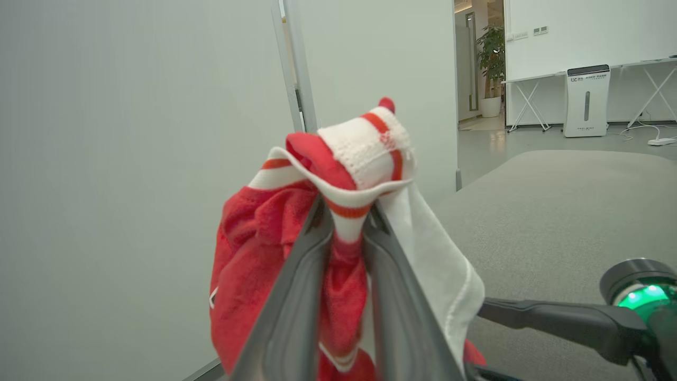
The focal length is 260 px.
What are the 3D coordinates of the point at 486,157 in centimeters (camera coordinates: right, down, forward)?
(141.0, -24.7, 245.7)

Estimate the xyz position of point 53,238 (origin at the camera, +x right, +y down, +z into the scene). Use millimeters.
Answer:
(-528, 102, 449)

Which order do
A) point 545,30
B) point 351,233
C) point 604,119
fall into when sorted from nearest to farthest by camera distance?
1. point 351,233
2. point 604,119
3. point 545,30

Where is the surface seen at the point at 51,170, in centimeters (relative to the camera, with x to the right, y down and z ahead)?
(-51.8, -2.3, 43.9)

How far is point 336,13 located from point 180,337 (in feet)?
3.302

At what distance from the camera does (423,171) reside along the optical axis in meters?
1.211

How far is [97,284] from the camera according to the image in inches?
19.65

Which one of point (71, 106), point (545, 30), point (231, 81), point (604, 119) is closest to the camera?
point (71, 106)

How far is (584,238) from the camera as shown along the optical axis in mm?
452

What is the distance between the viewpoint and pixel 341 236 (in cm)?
8.1

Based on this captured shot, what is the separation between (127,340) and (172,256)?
0.198 metres

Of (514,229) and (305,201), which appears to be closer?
(305,201)

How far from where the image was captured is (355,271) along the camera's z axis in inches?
3.27

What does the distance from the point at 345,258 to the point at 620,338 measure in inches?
6.25

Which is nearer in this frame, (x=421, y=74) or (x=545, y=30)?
(x=421, y=74)

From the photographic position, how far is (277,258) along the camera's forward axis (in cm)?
10.2

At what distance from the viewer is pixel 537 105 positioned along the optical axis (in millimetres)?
3086

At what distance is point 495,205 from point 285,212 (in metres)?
0.674

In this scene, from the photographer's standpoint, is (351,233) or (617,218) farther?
(617,218)

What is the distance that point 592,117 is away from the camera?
2.427m

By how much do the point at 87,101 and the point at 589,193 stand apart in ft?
3.631

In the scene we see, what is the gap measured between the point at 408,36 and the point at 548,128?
310.9cm

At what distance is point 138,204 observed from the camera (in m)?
0.535
